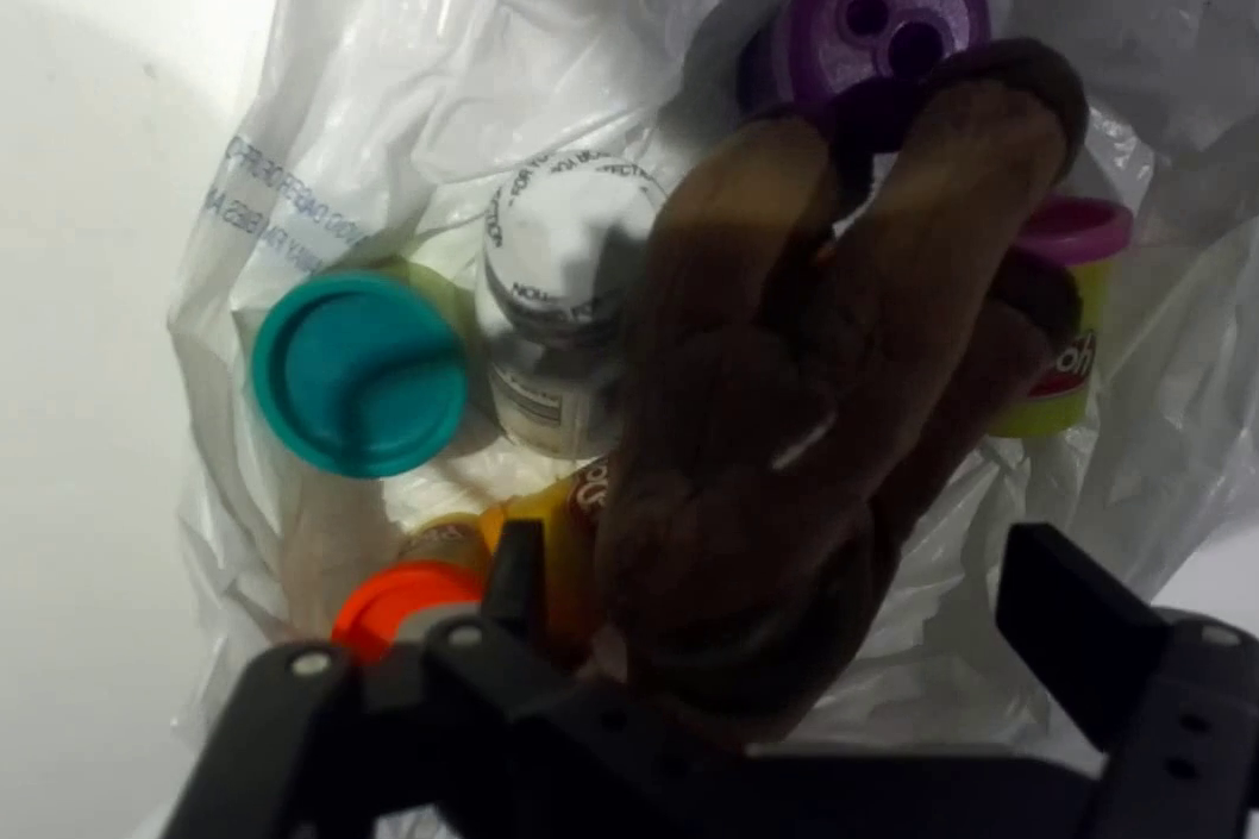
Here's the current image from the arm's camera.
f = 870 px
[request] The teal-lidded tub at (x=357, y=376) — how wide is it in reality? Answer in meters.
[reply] I'd put it at 0.051 m.
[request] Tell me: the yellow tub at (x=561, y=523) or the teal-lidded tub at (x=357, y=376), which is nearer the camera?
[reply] That's the teal-lidded tub.
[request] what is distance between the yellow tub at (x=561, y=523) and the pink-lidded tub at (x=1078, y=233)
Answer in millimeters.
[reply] My estimate is 149 mm.
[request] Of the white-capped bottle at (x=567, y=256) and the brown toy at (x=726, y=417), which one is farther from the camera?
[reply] That would be the white-capped bottle.
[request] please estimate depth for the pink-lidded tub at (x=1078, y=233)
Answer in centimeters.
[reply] It's roughly 20.9 cm from the lens.
